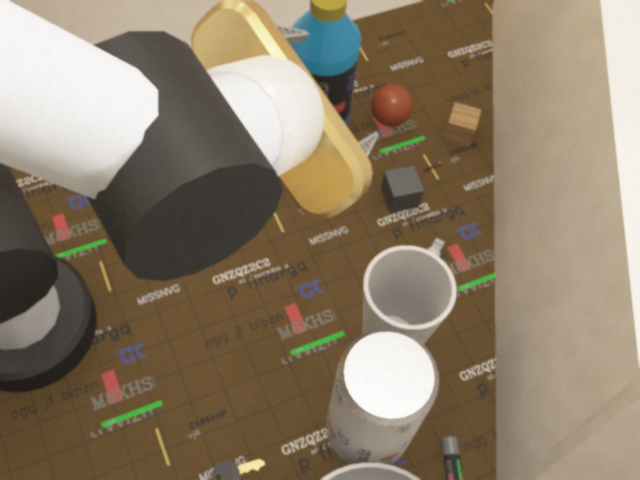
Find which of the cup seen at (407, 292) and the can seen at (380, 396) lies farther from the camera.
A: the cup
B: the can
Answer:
A
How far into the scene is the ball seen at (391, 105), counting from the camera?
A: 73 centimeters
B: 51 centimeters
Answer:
A
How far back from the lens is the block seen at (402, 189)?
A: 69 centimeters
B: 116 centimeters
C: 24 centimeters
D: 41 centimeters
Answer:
A
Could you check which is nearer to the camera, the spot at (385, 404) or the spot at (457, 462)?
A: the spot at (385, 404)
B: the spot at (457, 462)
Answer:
A
